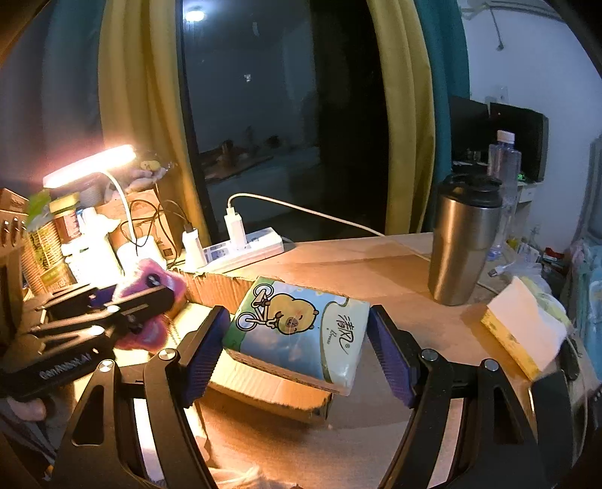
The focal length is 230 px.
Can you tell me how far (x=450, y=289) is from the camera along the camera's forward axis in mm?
253

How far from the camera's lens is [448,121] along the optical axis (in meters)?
0.672

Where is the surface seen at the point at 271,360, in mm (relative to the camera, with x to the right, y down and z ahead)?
(-11, 49, 90)

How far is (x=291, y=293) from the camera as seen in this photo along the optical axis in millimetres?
116

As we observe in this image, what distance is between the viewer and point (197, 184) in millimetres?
520

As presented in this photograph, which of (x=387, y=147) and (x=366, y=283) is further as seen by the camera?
(x=387, y=147)

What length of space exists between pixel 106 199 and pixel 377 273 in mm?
576

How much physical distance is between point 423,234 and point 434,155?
1.642 feet

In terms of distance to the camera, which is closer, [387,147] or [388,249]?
[388,249]

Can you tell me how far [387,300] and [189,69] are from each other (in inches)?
32.40

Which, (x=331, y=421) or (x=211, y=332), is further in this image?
(x=331, y=421)

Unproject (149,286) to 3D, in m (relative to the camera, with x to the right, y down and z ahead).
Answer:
(-0.106, 0.029, 0.139)

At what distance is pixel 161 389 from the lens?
5.2 centimetres

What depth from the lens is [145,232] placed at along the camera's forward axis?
1.367 ft

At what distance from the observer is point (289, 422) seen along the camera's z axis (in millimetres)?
176

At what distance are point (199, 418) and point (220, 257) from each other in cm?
28.1

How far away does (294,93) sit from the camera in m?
0.699
